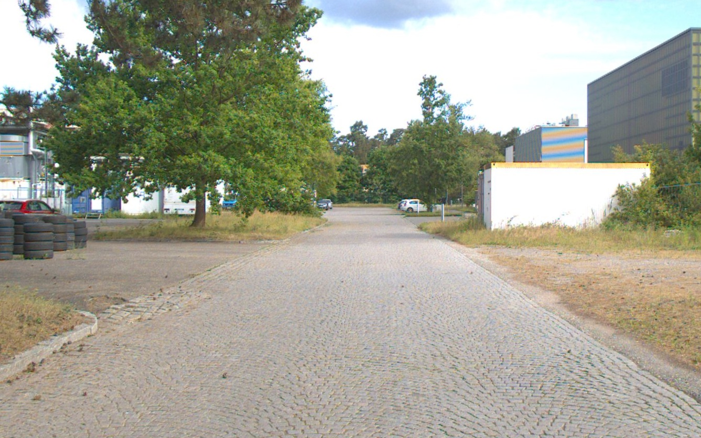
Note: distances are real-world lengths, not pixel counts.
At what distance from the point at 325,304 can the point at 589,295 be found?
4.25m

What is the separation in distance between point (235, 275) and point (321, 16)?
18.2 meters

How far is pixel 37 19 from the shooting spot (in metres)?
11.3

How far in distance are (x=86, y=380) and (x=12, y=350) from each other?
49.3 inches

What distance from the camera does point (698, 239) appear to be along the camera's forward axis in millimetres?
26480

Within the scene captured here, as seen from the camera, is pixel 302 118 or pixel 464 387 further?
pixel 302 118

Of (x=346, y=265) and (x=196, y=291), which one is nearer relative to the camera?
(x=196, y=291)

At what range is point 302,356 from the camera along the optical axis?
330 inches

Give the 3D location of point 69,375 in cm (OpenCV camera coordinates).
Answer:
(-251, 133, 778)

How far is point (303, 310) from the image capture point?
38.5 ft

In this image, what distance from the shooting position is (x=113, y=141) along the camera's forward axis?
30.7 meters

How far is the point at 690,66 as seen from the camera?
45526 millimetres

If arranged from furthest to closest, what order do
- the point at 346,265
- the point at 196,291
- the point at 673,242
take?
the point at 673,242 > the point at 346,265 > the point at 196,291

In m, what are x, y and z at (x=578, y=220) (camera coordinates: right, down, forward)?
(8.68, 0.08, 31.92)

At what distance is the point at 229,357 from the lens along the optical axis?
8.45 metres

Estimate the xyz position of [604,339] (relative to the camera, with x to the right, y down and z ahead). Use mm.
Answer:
(2790, 1262, 9224)

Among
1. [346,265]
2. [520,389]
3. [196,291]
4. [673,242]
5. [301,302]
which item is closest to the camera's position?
[520,389]

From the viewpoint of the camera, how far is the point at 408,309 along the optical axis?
461 inches

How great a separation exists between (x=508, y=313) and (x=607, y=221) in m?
20.5

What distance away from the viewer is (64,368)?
26.7ft

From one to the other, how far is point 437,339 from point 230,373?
267 centimetres

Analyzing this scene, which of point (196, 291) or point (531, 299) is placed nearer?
point (531, 299)

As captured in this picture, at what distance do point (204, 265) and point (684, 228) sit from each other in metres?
17.4
